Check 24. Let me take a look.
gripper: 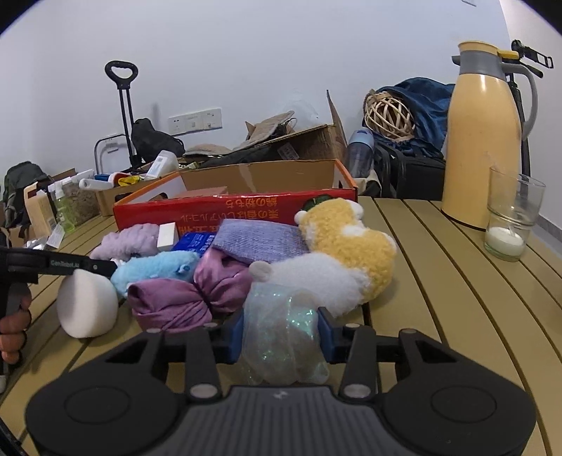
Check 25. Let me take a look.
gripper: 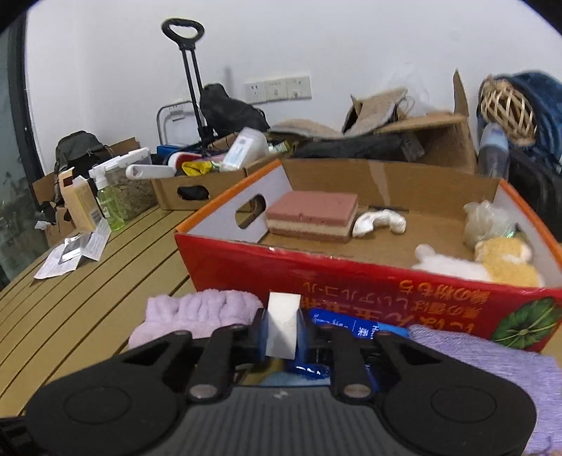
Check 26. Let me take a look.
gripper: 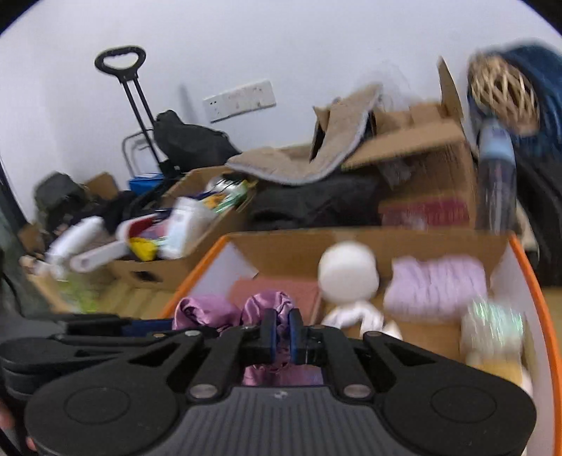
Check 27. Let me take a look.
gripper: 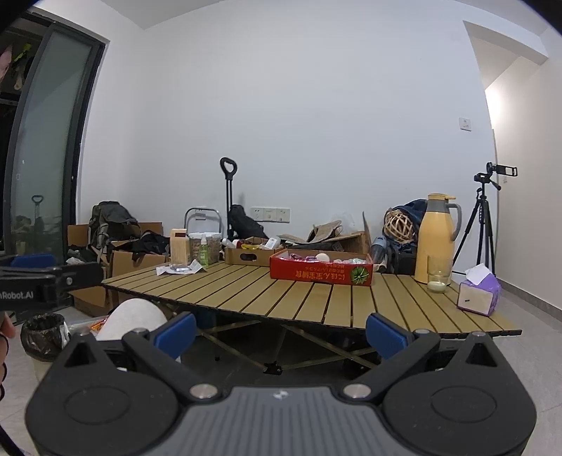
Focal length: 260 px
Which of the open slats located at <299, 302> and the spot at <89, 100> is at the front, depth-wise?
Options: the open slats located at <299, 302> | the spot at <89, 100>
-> the open slats located at <299, 302>
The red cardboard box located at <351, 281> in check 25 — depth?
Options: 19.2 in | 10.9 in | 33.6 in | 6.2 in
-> 6.2 in
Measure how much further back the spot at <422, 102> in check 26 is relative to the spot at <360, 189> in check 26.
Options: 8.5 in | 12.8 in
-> 8.5 in
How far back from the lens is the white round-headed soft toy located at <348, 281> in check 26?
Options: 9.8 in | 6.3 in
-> 9.8 in
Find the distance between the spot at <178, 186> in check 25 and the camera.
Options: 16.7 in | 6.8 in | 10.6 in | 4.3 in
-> 16.7 in
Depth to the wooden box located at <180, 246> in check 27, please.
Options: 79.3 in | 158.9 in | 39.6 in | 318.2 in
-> 39.6 in
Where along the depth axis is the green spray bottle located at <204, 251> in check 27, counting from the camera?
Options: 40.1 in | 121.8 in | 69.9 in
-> 40.1 in
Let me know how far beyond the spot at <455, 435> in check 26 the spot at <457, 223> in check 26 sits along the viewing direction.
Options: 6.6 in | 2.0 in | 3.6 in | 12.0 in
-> 12.0 in
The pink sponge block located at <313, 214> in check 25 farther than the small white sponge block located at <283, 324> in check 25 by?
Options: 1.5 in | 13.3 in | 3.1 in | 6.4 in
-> 6.4 in
